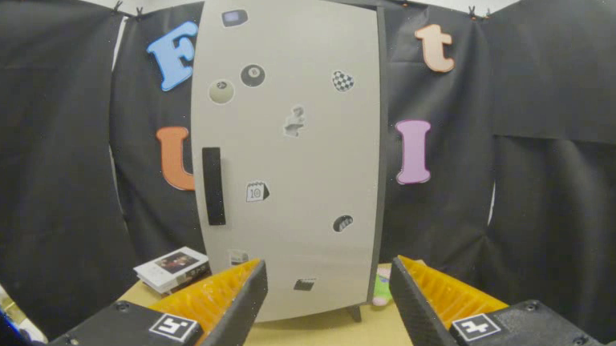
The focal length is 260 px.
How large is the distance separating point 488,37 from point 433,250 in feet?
4.359

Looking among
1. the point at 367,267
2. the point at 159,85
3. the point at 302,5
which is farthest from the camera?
the point at 159,85

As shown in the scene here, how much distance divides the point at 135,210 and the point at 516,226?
1818 millimetres

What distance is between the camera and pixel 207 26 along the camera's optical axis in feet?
1.243

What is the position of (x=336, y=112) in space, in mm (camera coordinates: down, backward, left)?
(-132, -487, -53)

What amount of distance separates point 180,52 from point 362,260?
3.936ft

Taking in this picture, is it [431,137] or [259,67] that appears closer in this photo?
[259,67]

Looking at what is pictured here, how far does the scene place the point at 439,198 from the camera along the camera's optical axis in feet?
3.653

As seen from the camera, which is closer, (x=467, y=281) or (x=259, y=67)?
(x=259, y=67)

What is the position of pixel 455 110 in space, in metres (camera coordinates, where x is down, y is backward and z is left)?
(-0.330, -1.051, -0.678)

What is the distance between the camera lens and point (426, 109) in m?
1.044

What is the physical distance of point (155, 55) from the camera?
0.985 meters

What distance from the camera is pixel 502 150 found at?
1024 millimetres

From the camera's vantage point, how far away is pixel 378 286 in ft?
2.376

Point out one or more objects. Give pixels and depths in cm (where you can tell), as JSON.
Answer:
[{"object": "cabinet", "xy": [291, 150], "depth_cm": 47.6}, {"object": "dark slim bar handle", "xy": [212, 186]}, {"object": "small box", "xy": [172, 268], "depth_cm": 74.8}]

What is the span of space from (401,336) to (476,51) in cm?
144.3

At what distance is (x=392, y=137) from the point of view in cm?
105.1

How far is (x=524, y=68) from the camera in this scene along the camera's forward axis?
0.793 metres
